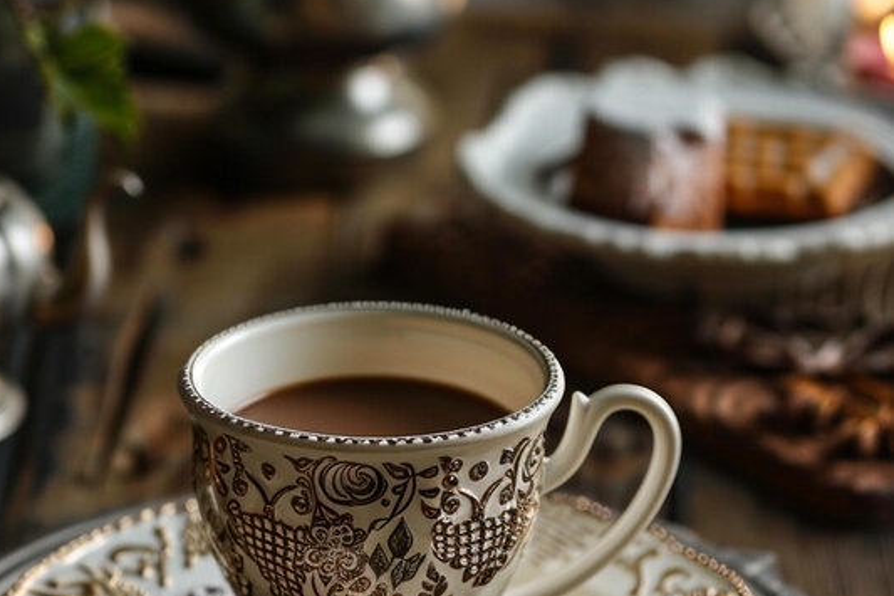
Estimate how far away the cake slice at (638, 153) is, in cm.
108.8
